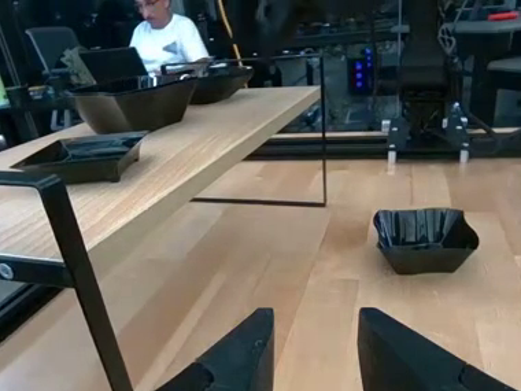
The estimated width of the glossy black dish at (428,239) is 8.7 cm.
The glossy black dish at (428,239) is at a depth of 41.8 cm.
